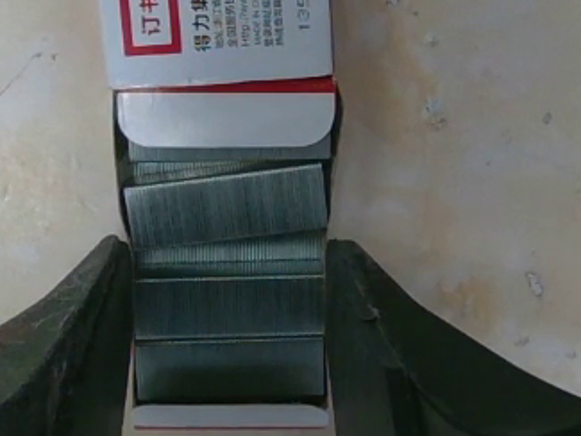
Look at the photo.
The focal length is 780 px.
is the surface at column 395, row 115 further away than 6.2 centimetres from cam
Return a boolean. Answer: true
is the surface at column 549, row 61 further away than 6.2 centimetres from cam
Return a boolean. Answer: true
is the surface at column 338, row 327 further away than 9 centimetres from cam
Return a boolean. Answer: true
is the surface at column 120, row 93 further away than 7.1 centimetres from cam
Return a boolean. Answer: true
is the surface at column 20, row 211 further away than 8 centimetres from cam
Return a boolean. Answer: true
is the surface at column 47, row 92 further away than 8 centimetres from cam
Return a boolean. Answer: true
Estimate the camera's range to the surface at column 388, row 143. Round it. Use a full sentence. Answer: Measured from the camera, the surface at column 388, row 143 is 15 centimetres away.
